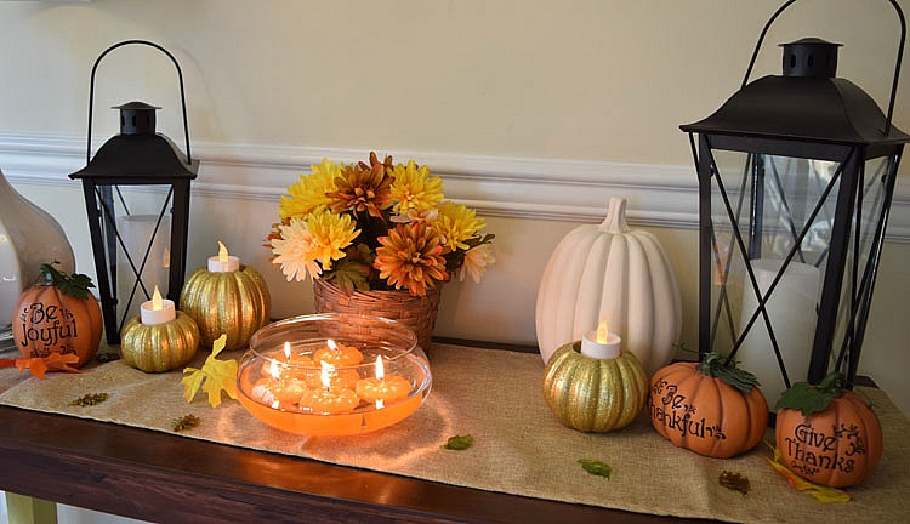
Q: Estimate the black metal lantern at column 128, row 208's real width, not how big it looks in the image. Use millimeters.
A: 121 mm
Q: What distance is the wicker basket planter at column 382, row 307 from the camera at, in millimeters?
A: 1393 mm
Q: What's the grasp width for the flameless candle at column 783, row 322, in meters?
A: 0.077 m
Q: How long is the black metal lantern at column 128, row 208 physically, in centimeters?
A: 36.0 cm
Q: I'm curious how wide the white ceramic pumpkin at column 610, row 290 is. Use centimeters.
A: 16.3 cm
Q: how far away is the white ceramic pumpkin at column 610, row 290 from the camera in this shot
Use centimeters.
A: 134.0 cm
